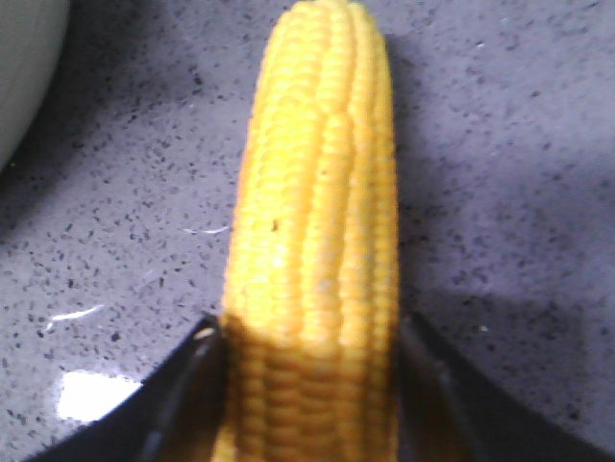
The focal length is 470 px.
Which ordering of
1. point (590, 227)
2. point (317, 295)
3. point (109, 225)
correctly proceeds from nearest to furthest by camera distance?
1. point (317, 295)
2. point (590, 227)
3. point (109, 225)

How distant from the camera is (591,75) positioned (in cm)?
16.3

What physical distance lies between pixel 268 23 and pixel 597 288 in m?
0.150

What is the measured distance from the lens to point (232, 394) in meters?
0.109

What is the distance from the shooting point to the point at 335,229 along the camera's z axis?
115 mm

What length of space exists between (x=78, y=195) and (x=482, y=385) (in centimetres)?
15.9

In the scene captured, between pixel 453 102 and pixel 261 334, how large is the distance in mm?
110

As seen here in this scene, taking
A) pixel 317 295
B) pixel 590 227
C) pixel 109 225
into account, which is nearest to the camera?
pixel 317 295

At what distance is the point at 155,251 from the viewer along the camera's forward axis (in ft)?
0.563

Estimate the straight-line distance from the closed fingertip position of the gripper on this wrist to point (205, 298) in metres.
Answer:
0.061

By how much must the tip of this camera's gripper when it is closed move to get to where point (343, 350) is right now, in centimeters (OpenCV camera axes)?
(0.7, -0.2, -1.0)

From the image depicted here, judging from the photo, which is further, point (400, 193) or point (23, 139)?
point (23, 139)

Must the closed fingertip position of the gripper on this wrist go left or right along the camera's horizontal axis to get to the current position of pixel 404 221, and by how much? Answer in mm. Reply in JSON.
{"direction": "right", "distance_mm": 31}

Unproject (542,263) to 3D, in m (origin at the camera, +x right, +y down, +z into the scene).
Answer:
(0.074, 0.014, 0.152)

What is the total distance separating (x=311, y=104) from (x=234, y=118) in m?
0.062

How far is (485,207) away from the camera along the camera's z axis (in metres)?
0.158

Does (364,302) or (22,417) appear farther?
(22,417)

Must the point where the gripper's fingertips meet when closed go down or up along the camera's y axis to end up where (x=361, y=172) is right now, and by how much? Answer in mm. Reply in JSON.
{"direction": "up", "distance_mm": 44}

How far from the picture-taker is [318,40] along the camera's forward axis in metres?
0.134

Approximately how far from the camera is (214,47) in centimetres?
18.8

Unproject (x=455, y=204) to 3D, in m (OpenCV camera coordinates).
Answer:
(0.049, -0.006, 0.160)

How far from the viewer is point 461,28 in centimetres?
17.4

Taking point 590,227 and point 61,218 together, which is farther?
point 61,218

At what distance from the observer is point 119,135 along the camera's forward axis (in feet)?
0.606

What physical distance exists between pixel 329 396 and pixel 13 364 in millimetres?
129

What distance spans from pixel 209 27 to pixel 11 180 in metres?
0.099

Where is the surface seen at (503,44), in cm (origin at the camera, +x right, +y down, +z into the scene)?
(6.9, -6.3, 17.1)
